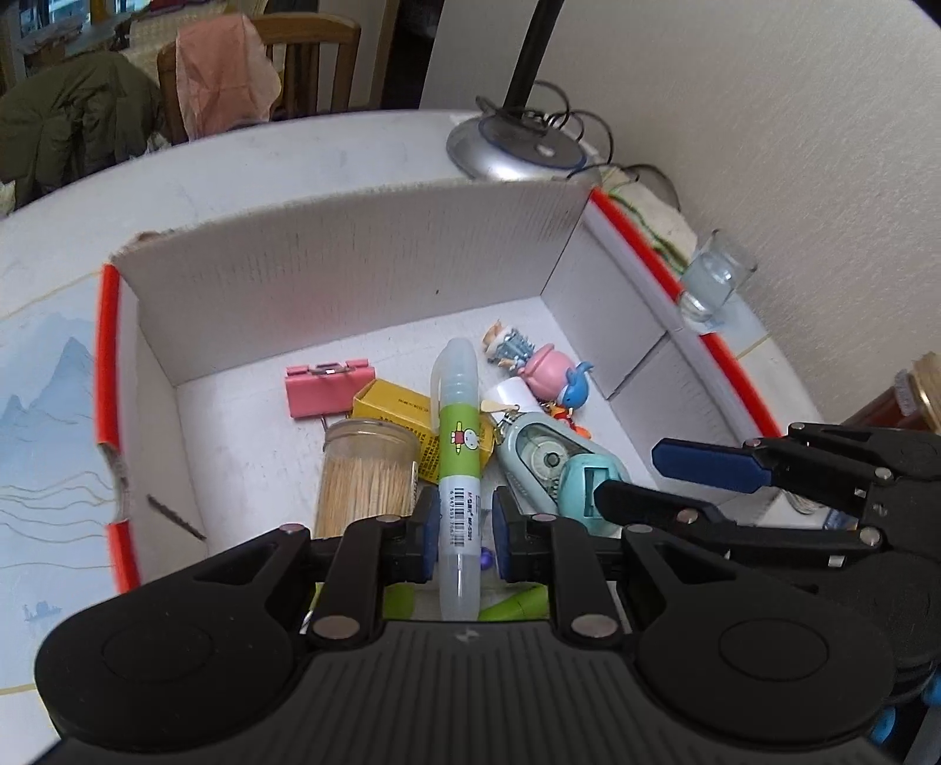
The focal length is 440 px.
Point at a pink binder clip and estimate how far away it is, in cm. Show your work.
Location: (330, 389)
Edges: (286, 394), (366, 385)
Apparent size = sqrt((366 - 286)^2 + (394 - 385)^2) = 81 px
Real size ≈ 4.4 cm
Depth = focal length * real size / apparent size = 440 * 4.4 / 81 = 23.9 cm
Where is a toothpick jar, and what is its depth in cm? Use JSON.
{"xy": [365, 471], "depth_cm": 17.2}
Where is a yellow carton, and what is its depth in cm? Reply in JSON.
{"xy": [394, 406], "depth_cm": 21.2}
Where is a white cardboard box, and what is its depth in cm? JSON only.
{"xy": [353, 283], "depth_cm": 23.9}
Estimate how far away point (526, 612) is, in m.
0.20
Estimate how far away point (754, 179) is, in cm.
40.7
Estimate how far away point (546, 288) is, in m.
0.33
